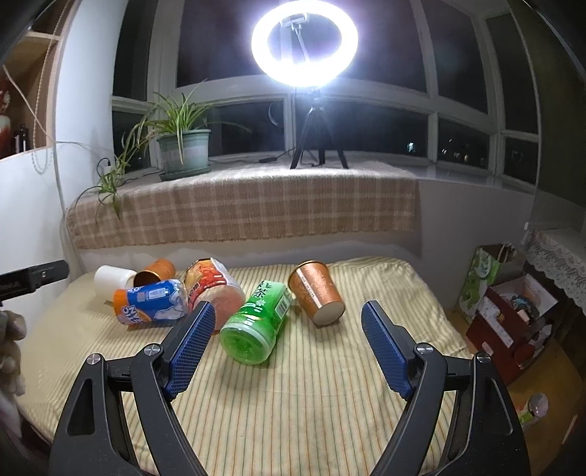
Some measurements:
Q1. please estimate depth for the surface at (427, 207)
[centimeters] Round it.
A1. 46 centimeters

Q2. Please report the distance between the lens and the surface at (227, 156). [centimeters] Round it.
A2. 111 centimeters

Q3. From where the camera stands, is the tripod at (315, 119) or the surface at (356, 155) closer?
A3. the tripod at (315, 119)

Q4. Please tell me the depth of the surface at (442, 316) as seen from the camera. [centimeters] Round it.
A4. 29 centimeters

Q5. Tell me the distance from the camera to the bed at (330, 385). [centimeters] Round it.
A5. 22 centimeters

